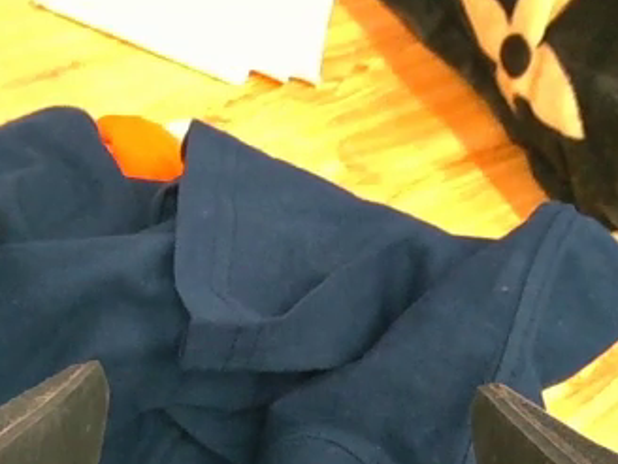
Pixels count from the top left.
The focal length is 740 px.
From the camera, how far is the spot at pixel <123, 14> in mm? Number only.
542
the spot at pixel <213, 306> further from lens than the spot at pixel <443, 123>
No
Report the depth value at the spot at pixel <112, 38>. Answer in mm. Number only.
540
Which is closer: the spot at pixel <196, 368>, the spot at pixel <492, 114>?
spot at pixel <196, 368>
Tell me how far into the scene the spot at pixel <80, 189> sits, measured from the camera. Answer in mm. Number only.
280
